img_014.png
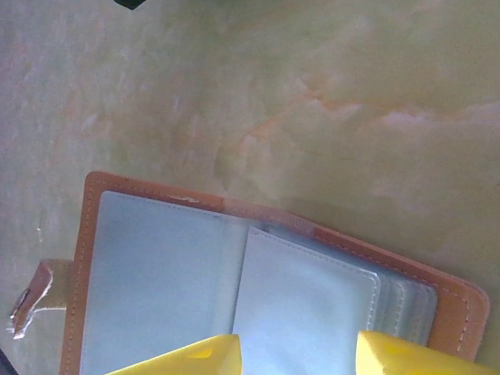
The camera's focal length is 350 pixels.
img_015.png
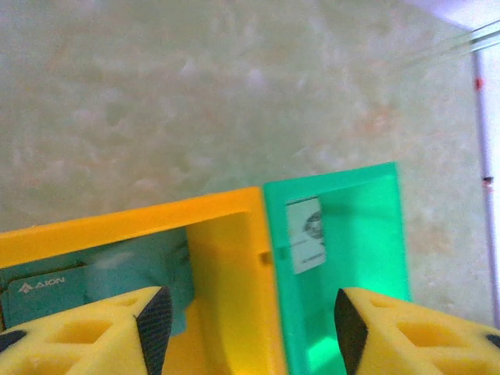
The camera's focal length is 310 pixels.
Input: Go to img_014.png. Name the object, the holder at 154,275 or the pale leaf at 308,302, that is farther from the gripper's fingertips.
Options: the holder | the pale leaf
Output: the holder
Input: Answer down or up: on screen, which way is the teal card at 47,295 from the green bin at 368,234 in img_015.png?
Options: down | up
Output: down
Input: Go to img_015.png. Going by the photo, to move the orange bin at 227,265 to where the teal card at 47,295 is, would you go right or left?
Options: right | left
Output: left
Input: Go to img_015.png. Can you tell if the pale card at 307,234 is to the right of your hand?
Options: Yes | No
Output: Yes
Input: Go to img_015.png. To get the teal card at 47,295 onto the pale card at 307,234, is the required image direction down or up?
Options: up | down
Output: up
